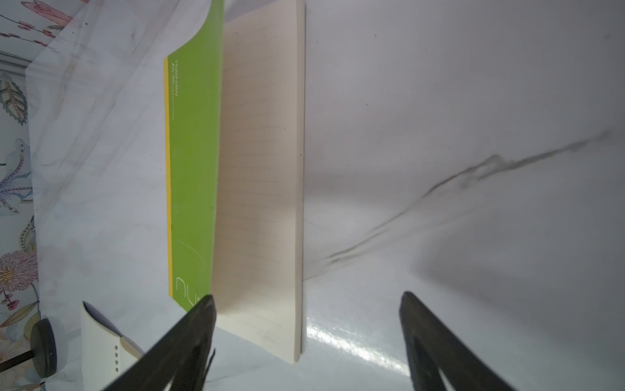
Q: depth of the surface at 90,82 relative to the surface at 304,176, how much more
Give it in millimetres.
A: ~158 millimetres
Q: depth of the surface at 251,175 relative to the surface at 436,147, how much more
Give it in millimetres.
A: ~54 millimetres
Q: depth of the surface at 135,23 relative to the surface at 283,352, how much more
Give it in millimetres.
A: ~80 millimetres
Q: Distance, the surface at 283,352 to the surface at 436,147 in millimetres?
A: ~146 millimetres
Q: Is the surface at 384,68 nearer than 50 millimetres to the camera or not?
A: No
